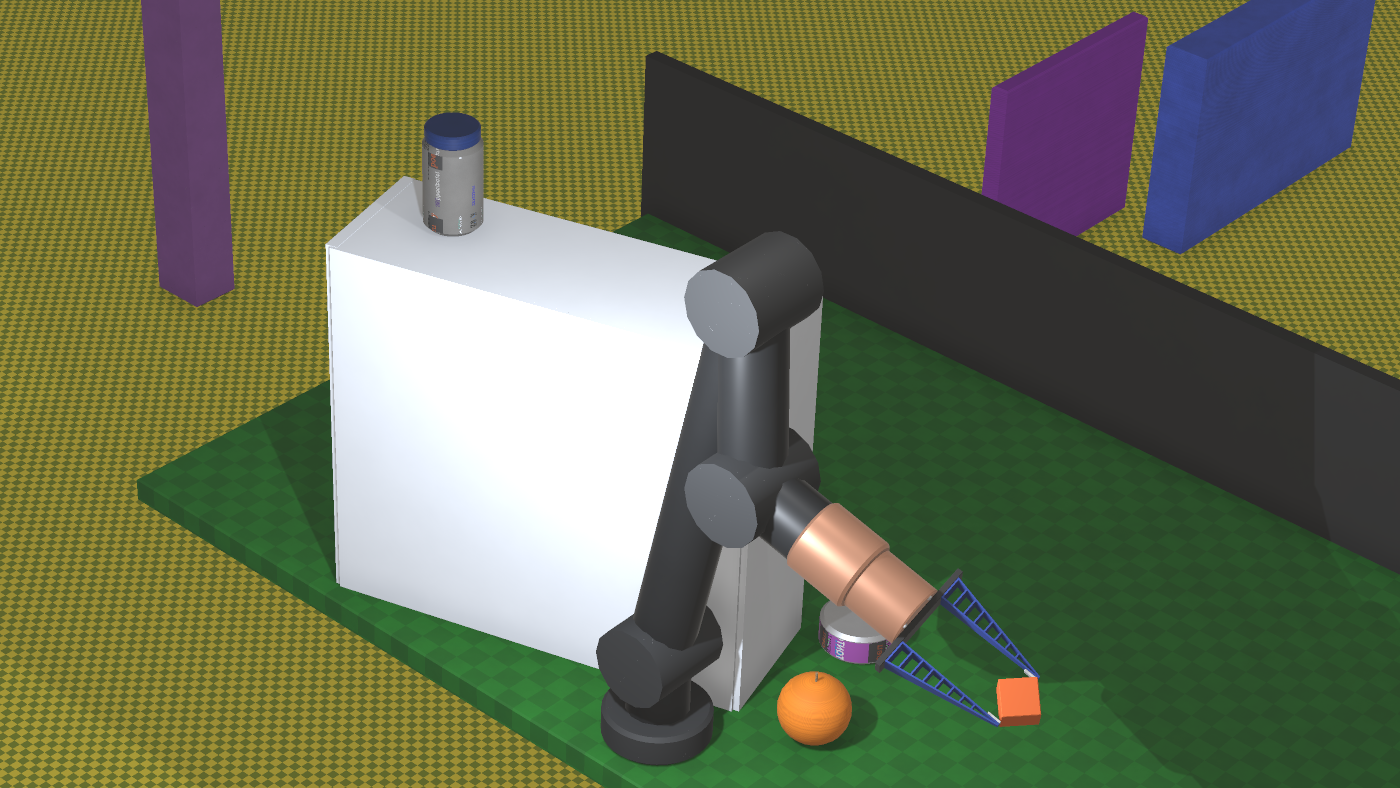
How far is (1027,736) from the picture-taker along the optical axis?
10.588 feet

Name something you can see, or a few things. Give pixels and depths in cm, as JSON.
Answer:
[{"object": "jar", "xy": [453, 174], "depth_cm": 315.2}]

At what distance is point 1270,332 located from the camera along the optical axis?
136.82 inches

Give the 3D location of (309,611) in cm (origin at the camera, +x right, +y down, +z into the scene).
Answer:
(-58.7, 32.7, 482.1)

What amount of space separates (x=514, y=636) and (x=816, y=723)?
354 mm

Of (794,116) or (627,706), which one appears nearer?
(627,706)

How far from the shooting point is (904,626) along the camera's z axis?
285.7cm

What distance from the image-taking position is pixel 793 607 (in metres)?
3.322

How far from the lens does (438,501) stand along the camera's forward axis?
327.6cm

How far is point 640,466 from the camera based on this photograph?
313.6 cm

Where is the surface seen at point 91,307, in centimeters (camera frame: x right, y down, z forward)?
(-104.7, -14.9, 552.2)

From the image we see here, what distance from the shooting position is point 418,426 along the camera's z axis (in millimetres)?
3237

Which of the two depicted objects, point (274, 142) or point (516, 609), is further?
point (274, 142)

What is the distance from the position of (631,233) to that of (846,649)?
90.2 cm

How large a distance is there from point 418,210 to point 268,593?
1728 mm

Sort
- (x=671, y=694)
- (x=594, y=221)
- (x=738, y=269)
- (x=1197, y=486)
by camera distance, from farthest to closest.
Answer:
(x=594, y=221), (x=1197, y=486), (x=671, y=694), (x=738, y=269)

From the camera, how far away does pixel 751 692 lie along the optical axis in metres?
3.266

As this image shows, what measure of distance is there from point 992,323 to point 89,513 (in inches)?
72.01
